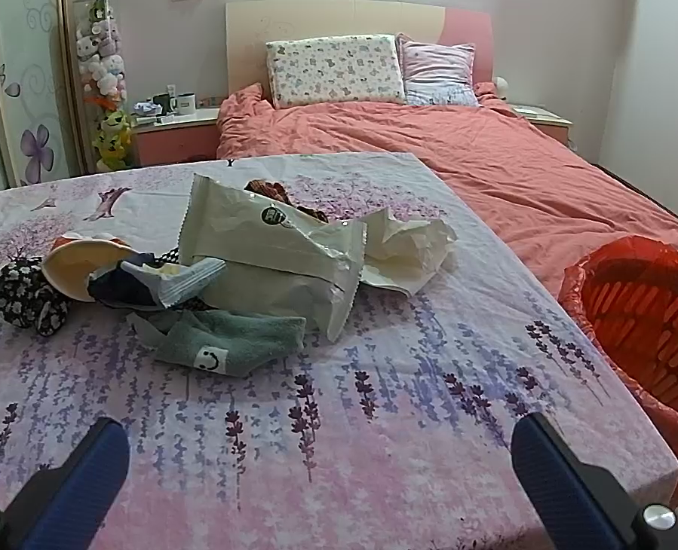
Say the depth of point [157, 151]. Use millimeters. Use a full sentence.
Point [157, 151] appears at a camera distance of 2045 mm.
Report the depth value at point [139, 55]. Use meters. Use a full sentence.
The z-distance from the camera to point [139, 55] is 2.073 m.
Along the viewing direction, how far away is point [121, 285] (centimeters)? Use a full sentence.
From the viewpoint of this photo, point [121, 285] is 29.3 cm away.
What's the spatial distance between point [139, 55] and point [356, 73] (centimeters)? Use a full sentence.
The estimated distance from point [356, 73] to point [139, 55] is 112.8 cm.
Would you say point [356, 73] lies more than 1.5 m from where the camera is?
yes
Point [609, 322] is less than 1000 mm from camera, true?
yes
